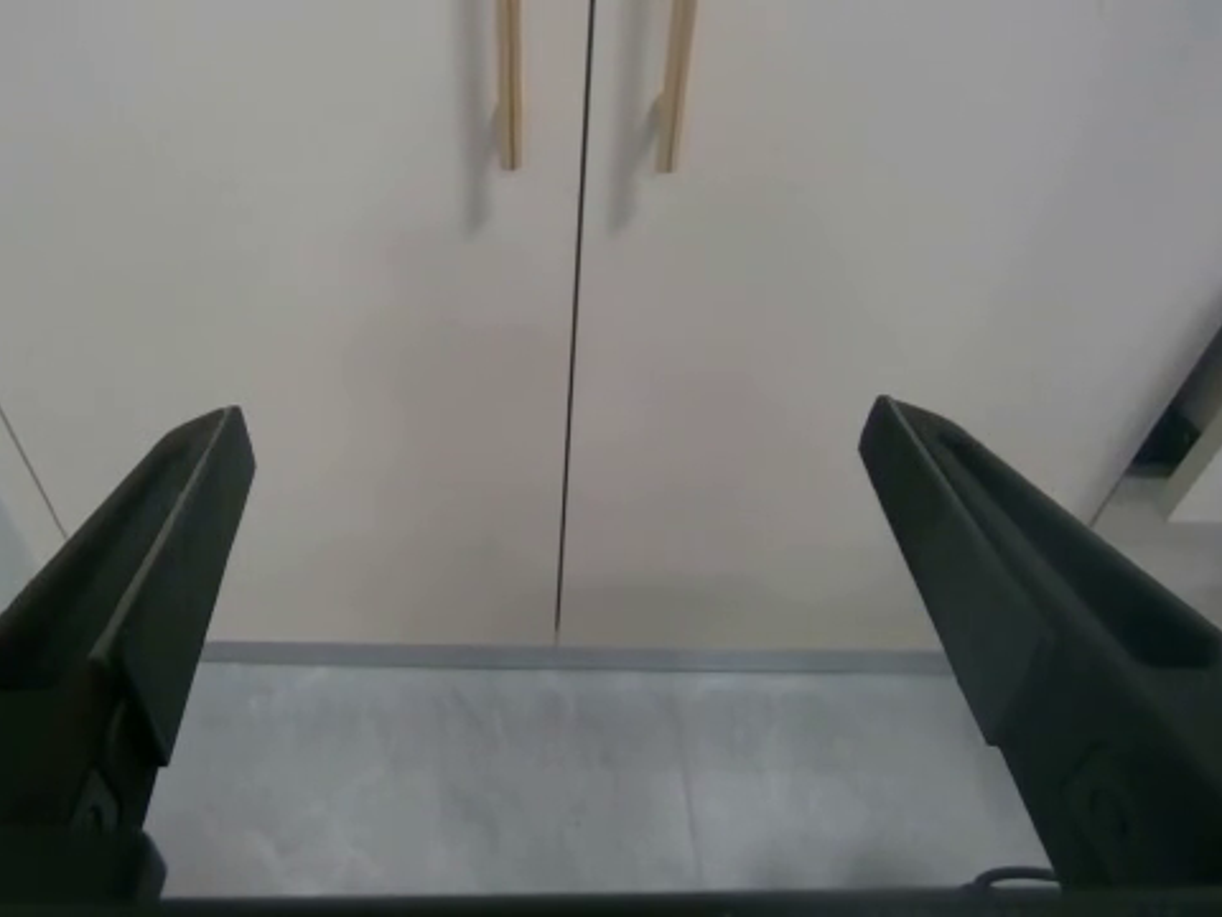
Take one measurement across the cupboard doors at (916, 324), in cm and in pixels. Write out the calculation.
True size ≈ 41.3 cm
Edges: (579, 324), (1218, 324)
Apparent size = 1218 − 579 = 639 px
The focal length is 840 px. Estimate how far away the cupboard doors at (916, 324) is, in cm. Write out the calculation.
Depth = focal length × true size ÷ apparent size = 840 × 41.3 ÷ 639 = 54.3 cm
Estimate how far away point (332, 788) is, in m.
0.756
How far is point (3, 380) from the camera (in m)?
0.569
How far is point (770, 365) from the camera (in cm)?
55.6
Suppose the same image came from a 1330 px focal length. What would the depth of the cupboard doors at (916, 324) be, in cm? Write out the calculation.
Depth = focal length × true size ÷ apparent size = 1330 × 41.3 ÷ 639 = 86.0 cm
